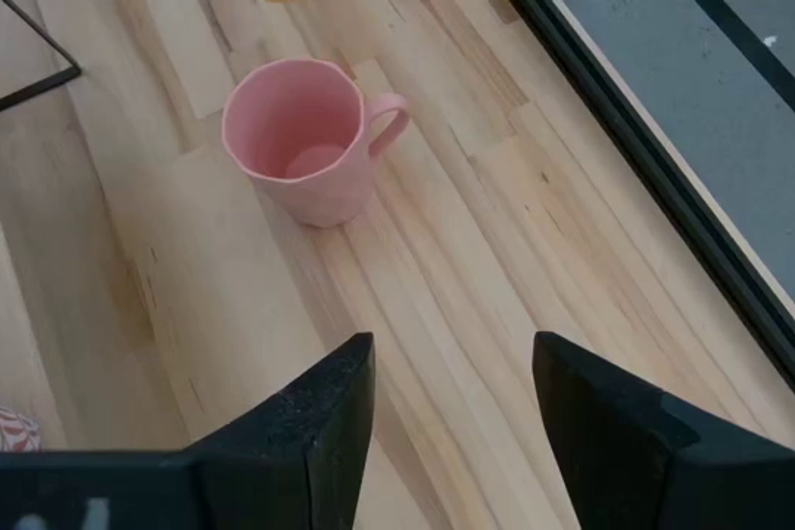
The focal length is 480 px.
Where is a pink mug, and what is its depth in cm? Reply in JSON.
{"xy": [298, 118], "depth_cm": 34.6}
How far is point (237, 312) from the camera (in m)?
0.36
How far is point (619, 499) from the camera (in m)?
0.07
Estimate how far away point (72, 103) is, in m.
0.42
